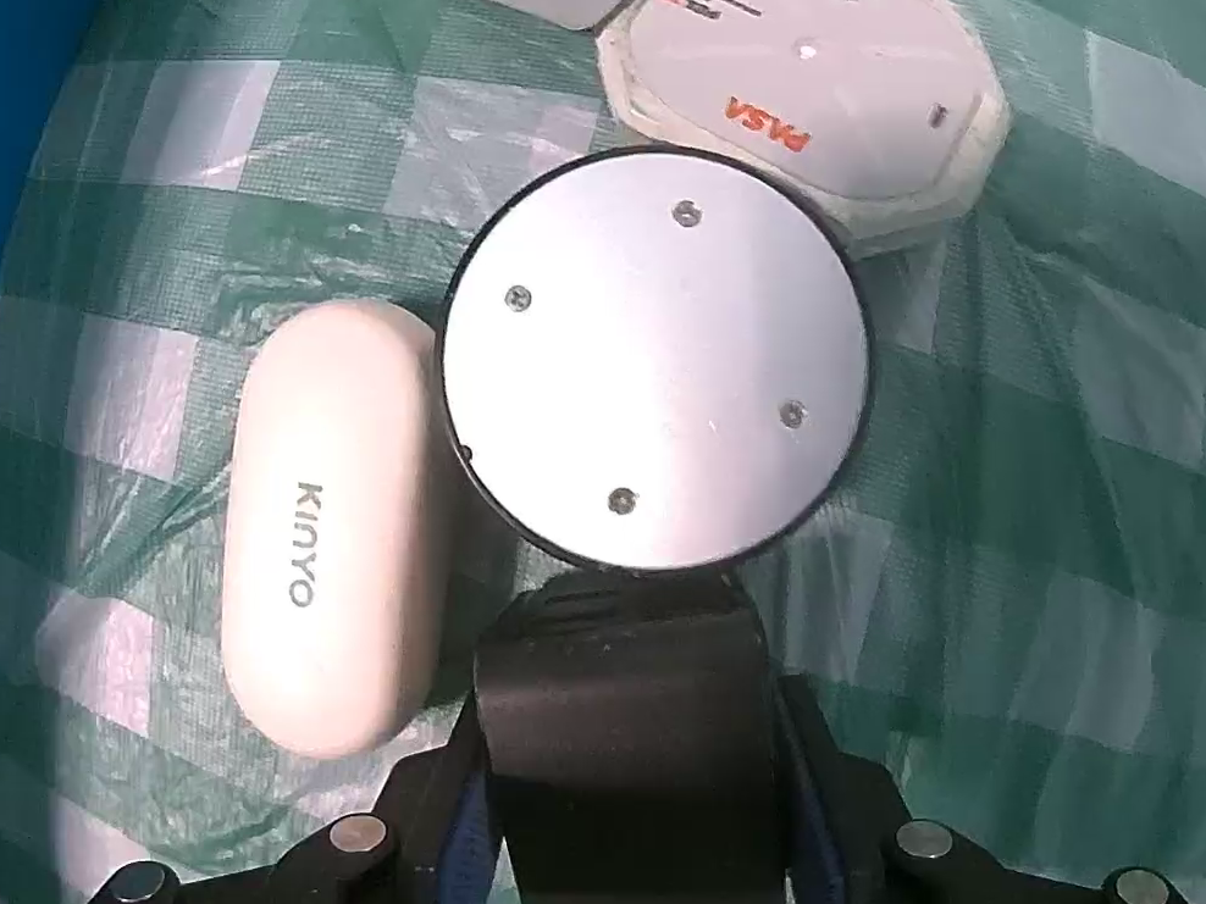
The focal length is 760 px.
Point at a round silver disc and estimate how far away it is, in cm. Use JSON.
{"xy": [656, 342], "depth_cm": 9.8}
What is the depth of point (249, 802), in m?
0.136
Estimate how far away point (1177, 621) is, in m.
0.125
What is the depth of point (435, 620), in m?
0.114
